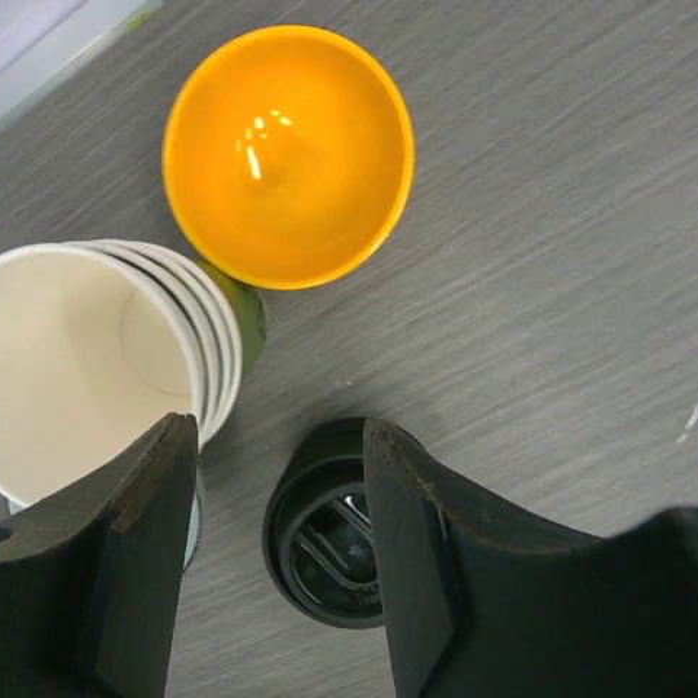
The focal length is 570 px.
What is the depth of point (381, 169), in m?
0.260
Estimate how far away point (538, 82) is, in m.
0.275
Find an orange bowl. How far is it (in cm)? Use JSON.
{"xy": [291, 149], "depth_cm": 28.4}
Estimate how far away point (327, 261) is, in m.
0.262
